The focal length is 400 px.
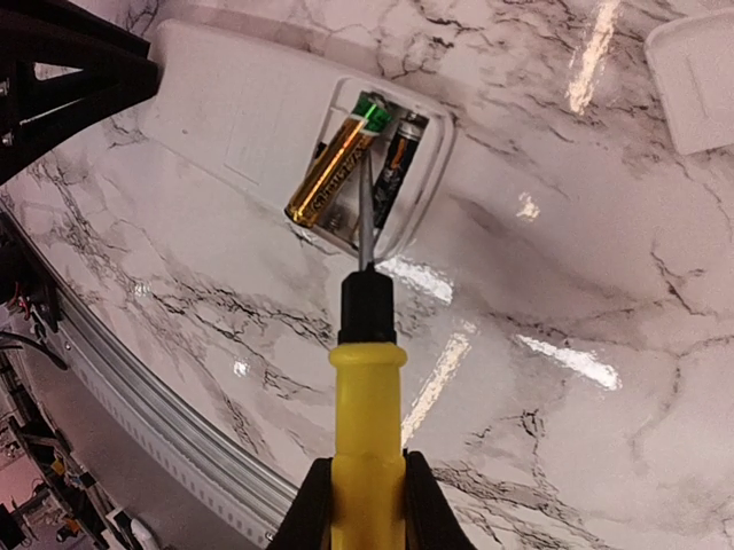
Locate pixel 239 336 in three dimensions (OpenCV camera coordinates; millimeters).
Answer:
(-58, 31, 186)

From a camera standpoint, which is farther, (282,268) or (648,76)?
(282,268)

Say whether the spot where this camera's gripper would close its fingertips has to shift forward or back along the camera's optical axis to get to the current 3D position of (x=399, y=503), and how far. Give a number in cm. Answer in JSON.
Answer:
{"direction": "back", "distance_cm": 1.9}

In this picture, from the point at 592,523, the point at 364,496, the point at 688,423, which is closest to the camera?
the point at 364,496

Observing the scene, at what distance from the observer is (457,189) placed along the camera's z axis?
0.12 meters

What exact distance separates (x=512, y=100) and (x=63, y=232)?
1.080 feet

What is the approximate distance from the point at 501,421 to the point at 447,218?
0.254ft

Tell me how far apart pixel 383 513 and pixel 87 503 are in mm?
3325

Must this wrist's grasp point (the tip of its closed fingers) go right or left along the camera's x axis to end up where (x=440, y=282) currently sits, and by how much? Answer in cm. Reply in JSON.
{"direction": "right", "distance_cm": 2.5}

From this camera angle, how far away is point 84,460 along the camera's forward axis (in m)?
0.53

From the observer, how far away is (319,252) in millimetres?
147

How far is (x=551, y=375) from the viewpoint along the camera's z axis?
0.12 metres

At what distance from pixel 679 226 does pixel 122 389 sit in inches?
14.87

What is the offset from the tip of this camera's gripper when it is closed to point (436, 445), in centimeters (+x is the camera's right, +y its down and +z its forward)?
(3.0, 2.0, 5.7)

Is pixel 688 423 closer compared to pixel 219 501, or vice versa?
pixel 688 423

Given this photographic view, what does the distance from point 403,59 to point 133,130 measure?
5.95 inches

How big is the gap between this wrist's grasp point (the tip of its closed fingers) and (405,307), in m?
0.06

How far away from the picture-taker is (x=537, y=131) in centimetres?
9.9

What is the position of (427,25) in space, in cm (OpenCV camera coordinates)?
(2.1, -7.4, 10.2)

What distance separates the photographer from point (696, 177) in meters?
0.08

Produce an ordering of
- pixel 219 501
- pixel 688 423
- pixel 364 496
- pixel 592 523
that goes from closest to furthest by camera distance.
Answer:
pixel 364 496
pixel 688 423
pixel 592 523
pixel 219 501

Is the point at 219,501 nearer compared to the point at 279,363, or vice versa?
the point at 279,363

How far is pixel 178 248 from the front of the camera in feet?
0.61

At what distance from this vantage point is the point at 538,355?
0.12m

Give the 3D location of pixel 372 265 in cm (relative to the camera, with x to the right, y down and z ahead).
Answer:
(0.4, -0.2, 10.1)

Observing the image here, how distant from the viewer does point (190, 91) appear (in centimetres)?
12.8

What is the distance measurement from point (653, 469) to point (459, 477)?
0.270 ft
